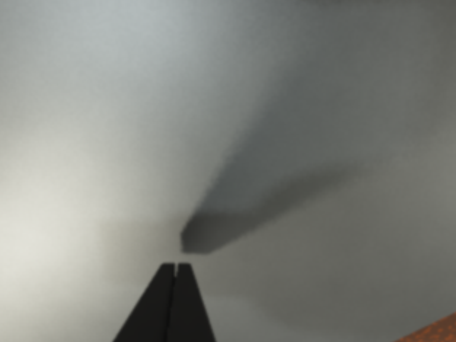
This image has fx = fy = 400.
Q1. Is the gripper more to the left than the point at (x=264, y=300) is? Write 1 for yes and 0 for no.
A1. 1

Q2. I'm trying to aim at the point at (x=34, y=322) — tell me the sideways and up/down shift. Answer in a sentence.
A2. For the TCP to aim directly at the point at (x=34, y=322), the required in-plane correction is 0.050 m left and 0.030 m down.

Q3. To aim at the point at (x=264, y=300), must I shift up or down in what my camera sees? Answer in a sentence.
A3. Per the wrist feed, pointing the jaws at the point at (x=264, y=300) needs a move down.

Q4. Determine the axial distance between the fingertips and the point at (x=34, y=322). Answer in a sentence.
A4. Only counting the approach direction, the point at (x=34, y=322) is forward of the fingertip plane by 0.009 m.

